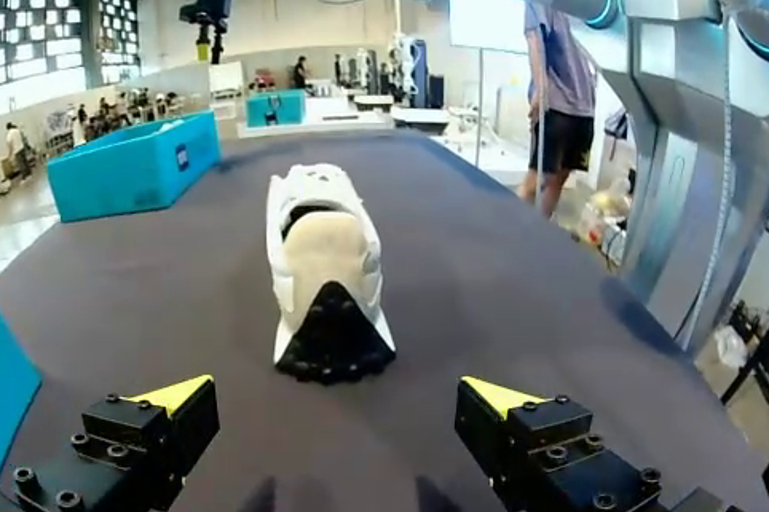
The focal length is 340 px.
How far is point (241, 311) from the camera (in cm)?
31.2
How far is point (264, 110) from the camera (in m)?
1.584
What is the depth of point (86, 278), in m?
0.368
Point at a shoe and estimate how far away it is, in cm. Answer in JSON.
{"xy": [326, 265], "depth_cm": 20.5}
